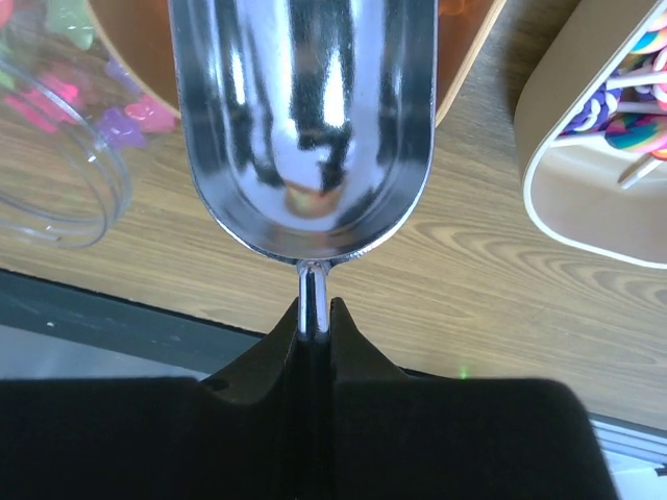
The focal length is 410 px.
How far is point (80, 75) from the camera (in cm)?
17.5
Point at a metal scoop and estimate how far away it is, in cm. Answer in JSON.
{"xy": [306, 98], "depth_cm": 9.3}
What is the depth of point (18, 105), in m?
0.186
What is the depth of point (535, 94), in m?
0.132
